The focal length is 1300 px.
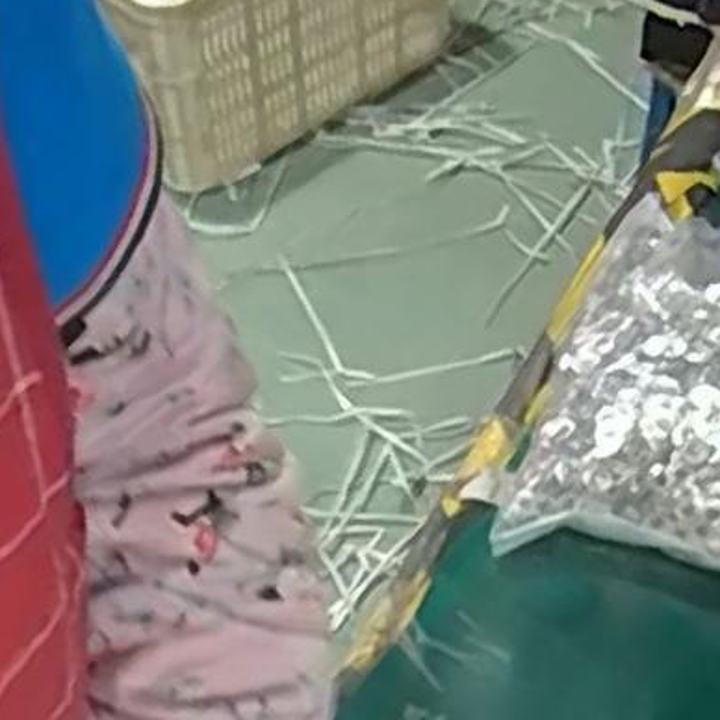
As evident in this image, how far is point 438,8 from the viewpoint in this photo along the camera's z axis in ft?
7.105

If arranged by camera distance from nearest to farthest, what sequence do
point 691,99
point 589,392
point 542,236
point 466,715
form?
point 466,715 → point 589,392 → point 691,99 → point 542,236

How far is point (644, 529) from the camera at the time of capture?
0.642 metres

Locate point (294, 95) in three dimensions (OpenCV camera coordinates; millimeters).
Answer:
(-100, -408, 2021)

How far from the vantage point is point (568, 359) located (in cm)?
72.3

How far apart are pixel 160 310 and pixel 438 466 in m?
1.225

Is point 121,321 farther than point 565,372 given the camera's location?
No

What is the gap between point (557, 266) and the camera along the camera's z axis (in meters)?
1.823

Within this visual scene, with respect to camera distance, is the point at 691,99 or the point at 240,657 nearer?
the point at 240,657

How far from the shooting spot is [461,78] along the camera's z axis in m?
2.156

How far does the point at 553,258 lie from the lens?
6.041 ft

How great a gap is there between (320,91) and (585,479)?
4.841 ft

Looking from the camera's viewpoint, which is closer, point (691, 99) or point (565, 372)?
point (565, 372)

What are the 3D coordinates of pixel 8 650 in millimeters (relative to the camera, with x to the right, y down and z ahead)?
(-74, 61, 276)

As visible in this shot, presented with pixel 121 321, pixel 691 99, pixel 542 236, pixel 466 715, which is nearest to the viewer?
pixel 121 321

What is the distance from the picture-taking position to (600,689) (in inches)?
23.81

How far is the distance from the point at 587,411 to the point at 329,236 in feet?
4.309

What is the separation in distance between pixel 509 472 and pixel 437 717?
0.475ft

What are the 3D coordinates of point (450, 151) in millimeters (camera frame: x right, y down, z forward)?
(141, -324, 2019)

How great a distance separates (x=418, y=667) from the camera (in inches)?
24.24

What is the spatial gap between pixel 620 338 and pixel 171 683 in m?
0.413

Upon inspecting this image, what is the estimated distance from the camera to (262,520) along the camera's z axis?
38.5 centimetres

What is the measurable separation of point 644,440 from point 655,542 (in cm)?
5.1
